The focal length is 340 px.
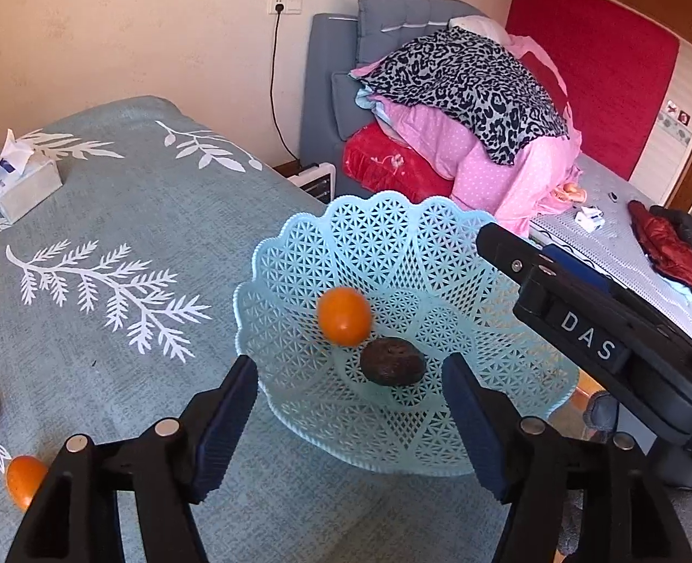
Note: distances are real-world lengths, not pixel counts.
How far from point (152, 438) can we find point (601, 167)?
111.23 inches

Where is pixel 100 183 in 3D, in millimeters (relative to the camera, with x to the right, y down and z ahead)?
(-297, -116, 315)

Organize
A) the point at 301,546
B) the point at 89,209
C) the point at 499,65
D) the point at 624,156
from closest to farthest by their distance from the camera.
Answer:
the point at 301,546
the point at 89,209
the point at 499,65
the point at 624,156

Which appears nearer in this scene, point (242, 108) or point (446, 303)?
point (446, 303)

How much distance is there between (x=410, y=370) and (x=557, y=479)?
0.461 ft

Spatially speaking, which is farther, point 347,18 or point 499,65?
point 347,18

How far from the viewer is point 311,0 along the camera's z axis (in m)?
1.122

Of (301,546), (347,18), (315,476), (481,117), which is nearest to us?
(301,546)

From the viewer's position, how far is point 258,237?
0.290 metres

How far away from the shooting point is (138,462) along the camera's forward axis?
0.058 m

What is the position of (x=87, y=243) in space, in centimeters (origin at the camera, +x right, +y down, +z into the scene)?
(-25.2, -3.5, 25.6)

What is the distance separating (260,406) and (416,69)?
4.912 feet

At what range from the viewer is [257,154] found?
1.515 meters

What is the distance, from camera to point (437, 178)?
4.087ft

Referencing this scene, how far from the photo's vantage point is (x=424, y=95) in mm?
1154

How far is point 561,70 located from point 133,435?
3.694 meters

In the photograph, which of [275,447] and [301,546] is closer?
[301,546]

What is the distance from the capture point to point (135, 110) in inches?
17.09

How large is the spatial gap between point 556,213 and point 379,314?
123.5cm

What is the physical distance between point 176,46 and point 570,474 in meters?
1.390

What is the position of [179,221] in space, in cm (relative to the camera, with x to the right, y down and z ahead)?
(-16.2, -5.7, 29.5)

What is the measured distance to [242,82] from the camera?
120.3 cm

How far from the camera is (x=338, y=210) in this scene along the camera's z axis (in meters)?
0.262
